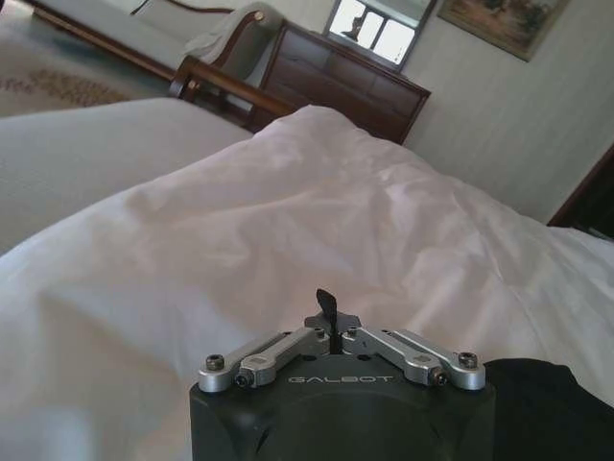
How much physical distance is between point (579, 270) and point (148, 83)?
3083mm

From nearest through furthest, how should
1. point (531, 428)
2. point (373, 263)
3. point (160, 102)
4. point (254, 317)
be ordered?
point (254, 317) < point (531, 428) < point (373, 263) < point (160, 102)

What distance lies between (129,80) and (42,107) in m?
1.106

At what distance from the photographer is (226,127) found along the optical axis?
1.314 metres

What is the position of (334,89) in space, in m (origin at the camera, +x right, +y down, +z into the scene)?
(0.183, -1.062, 2.755)

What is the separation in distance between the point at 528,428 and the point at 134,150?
86.2 cm

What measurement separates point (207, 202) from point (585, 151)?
3.730 meters

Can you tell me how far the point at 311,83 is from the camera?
9.053ft

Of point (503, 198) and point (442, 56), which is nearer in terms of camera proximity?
point (442, 56)

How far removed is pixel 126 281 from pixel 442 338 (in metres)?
0.301

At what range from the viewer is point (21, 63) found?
2216mm

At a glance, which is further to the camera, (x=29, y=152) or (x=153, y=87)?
(x=153, y=87)

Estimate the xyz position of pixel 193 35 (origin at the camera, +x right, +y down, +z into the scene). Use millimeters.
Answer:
(-941, -1628, 3053)

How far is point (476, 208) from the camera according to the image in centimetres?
102.9

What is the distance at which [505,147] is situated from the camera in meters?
3.212

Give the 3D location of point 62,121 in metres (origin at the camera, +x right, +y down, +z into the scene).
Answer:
(-0.536, -0.248, 0.817)

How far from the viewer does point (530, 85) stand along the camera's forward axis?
3.008 metres

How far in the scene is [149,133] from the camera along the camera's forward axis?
3.177 ft

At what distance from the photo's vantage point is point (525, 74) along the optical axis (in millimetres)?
2983

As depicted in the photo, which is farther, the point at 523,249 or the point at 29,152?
the point at 523,249

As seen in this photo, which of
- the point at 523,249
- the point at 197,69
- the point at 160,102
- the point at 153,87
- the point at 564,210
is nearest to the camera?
the point at 523,249

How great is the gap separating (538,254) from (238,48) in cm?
237.7

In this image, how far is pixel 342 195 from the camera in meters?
0.596
